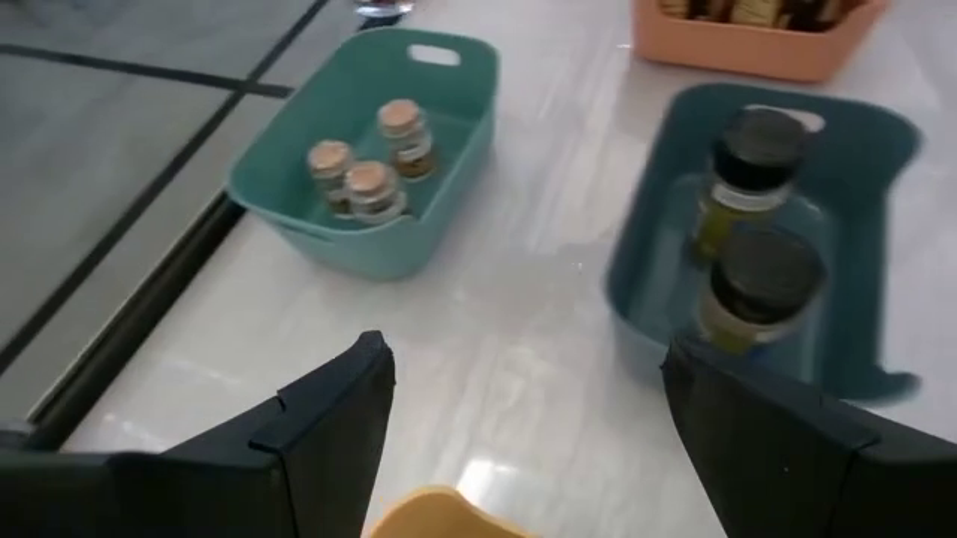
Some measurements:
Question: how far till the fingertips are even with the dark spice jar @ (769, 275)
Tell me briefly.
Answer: Around 10.3cm to go.

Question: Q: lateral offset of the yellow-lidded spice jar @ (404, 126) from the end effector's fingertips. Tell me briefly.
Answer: Best guess: 7.1cm left.

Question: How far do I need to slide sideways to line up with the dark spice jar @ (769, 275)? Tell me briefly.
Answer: 11.6cm right to line up with the dark spice jar @ (769, 275).

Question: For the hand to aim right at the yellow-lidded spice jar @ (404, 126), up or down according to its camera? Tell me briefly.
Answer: Up.

